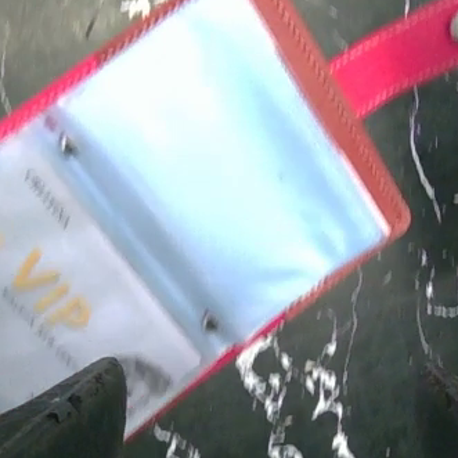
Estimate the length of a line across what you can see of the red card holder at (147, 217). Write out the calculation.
True size ~ 10.1 cm
Opposite edges: (95, 53), (285, 318)
Size in pixels = sqrt((285 - 95)**2 + (318 - 53)**2) = 326 px
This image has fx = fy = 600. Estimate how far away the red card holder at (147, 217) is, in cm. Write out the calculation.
Depth = focal length * true size / size in pixels = 600 * 10.1 / 326 = 18.6 cm
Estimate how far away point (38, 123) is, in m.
0.166
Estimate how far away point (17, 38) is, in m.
0.167
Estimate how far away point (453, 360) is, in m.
0.245
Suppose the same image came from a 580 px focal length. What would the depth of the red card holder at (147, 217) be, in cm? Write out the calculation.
Depth = focal length * true size / size in pixels = 580 * 10.1 / 326 = 18.0 cm
